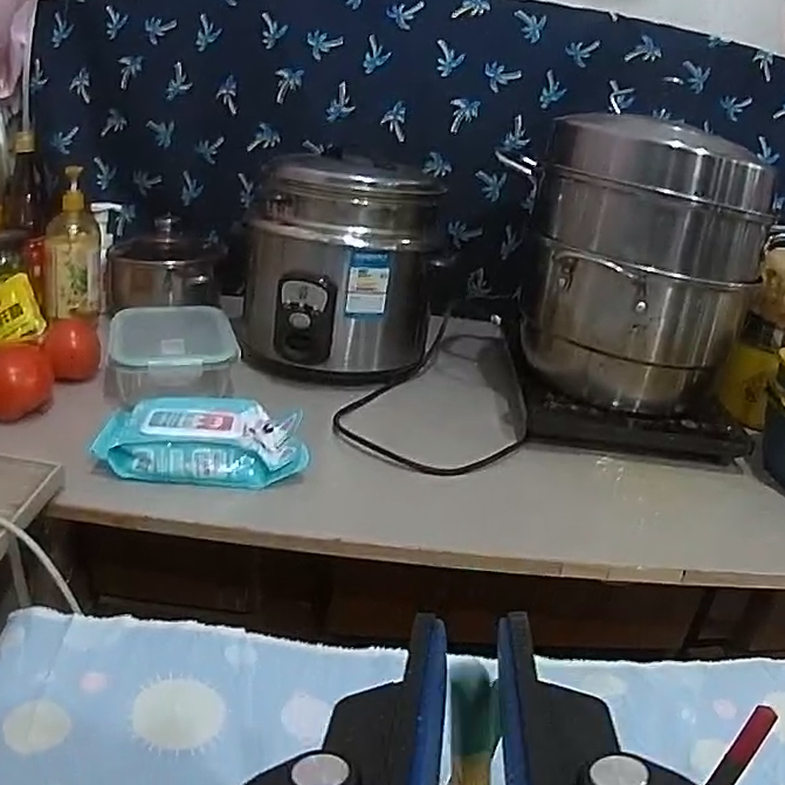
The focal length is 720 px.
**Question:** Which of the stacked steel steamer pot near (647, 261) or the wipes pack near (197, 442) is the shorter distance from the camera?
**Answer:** The wipes pack

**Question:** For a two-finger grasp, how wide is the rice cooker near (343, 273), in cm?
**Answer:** 21.9 centimeters

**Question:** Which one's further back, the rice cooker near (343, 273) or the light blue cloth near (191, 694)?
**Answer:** The rice cooker

